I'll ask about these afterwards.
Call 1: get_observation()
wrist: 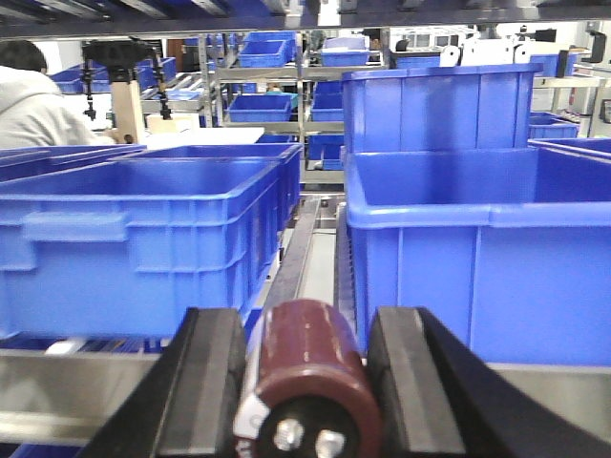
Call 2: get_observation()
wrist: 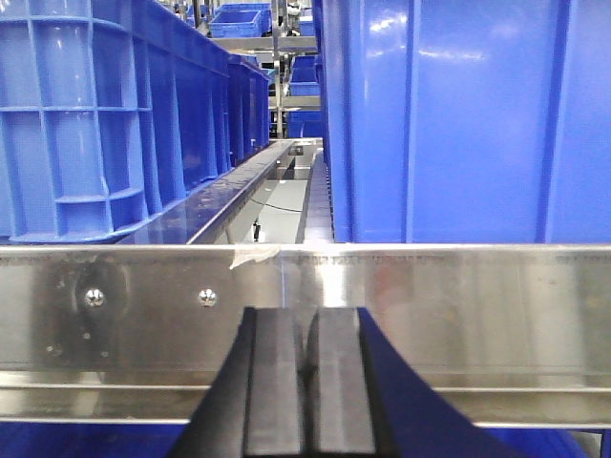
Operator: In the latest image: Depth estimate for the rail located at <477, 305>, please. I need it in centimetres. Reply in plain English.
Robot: The image puts the rail located at <477, 305> at a depth of 23.5 cm.
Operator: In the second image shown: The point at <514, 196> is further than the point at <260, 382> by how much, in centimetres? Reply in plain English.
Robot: The distance from the camera to the point at <514, 196> minus the distance to the point at <260, 382> comes out to 16.4 cm.
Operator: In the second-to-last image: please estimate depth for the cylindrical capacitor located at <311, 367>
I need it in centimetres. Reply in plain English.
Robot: The cylindrical capacitor located at <311, 367> lies at roughly 8.9 cm from the camera.
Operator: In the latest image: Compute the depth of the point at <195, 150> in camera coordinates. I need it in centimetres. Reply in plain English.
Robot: Relative to the camera, the point at <195, 150> sits at a depth of 48.9 cm.
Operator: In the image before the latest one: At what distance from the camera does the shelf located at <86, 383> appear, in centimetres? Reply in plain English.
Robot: The shelf located at <86, 383> sits 44.8 cm from the camera.
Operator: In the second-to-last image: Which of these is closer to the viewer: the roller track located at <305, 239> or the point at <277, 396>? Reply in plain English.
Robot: Depth-wise, of the roller track located at <305, 239> and the point at <277, 396>, the nearer is the point at <277, 396>.
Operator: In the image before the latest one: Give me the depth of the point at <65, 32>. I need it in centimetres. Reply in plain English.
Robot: The camera sees the point at <65, 32> at a depth of 116.5 cm.
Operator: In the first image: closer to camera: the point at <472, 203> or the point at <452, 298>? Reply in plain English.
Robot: Checking the point at <472, 203> against the point at <452, 298>, the one with less depth is the point at <452, 298>.
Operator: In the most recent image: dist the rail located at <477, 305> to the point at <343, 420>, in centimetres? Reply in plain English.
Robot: The direct distance between the rail located at <477, 305> and the point at <343, 420> works out to 17.6 cm.
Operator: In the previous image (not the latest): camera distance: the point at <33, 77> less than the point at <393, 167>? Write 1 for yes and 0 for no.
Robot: 0
